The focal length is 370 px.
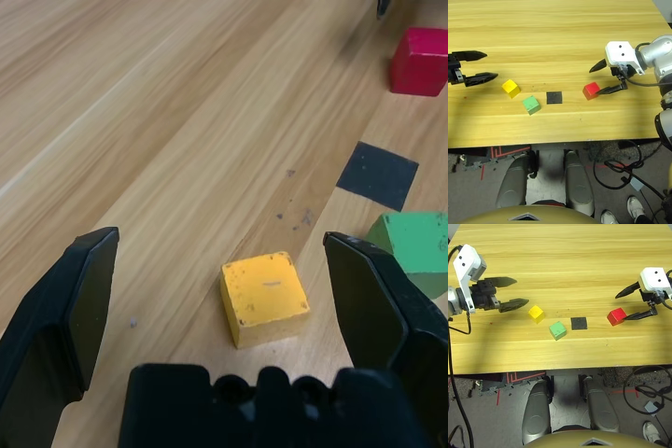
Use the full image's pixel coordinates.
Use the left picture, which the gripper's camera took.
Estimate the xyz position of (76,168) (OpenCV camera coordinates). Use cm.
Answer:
(-11.8, -4.4, 28.5)

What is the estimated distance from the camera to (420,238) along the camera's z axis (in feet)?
0.697

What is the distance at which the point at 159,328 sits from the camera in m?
0.217

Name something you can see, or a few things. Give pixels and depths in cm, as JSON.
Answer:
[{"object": "yellow block", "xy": [265, 298], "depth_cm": 19.1}]

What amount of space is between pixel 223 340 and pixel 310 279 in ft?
0.223

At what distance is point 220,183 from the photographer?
28.0 centimetres

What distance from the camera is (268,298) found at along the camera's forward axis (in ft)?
0.627

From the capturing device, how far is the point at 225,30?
15.47 inches

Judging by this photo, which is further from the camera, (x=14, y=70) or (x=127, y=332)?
(x=14, y=70)

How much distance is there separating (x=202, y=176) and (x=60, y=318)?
0.220 metres

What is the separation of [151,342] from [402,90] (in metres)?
0.300

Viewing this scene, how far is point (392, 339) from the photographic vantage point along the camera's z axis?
0.274 ft

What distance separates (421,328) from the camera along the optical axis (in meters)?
0.078

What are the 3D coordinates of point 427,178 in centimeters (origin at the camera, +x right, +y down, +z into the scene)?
(15.2, -3.4, 28.6)

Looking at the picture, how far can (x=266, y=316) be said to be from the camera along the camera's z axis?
0.186 metres

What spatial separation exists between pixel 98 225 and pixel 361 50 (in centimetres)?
30.8

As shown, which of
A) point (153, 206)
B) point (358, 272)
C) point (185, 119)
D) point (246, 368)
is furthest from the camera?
point (185, 119)

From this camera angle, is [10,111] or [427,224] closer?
[427,224]
